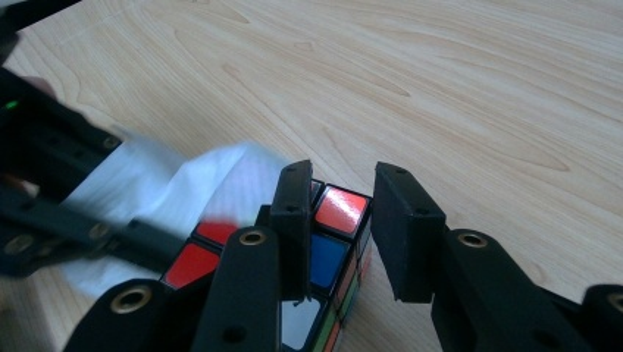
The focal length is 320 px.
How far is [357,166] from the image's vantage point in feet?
0.616

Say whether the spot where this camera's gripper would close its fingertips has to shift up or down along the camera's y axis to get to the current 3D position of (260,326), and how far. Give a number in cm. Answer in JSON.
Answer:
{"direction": "down", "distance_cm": 1.6}

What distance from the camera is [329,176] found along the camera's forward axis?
18.7 centimetres

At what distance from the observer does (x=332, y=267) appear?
0.286 ft

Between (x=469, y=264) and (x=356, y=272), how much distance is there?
50mm

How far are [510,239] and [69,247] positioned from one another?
187 mm

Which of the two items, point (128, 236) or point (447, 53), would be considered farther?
point (447, 53)

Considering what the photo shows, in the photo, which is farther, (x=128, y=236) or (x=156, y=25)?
(x=156, y=25)

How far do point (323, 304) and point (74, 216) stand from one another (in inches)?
3.88

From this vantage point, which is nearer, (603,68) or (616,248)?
(616,248)

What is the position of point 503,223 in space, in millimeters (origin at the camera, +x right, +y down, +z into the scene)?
(94, 24, 155)

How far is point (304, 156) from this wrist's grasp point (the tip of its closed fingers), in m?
0.089

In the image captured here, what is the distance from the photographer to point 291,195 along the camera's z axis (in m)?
0.080

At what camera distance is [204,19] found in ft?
1.042

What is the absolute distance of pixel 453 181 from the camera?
17.3cm

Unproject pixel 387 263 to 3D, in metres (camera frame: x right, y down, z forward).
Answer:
(0.021, 0.024, 0.088)

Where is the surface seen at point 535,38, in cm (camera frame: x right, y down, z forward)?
(16.2, -9.9, 22.9)

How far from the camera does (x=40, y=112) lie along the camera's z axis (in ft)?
0.422

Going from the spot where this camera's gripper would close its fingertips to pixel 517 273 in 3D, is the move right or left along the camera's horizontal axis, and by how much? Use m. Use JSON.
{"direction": "right", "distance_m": 0.029}

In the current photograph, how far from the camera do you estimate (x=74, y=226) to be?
0.375 feet

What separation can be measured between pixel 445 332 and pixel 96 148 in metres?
0.146

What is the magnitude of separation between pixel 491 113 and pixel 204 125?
0.189m

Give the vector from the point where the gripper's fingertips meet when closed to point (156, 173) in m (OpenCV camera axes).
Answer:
(-0.073, -0.007, 0.020)

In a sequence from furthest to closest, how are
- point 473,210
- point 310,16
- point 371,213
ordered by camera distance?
point 310,16 → point 473,210 → point 371,213

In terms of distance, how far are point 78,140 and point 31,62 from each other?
279mm

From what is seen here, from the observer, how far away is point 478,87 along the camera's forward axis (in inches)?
8.26

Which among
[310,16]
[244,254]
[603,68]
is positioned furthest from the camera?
[310,16]
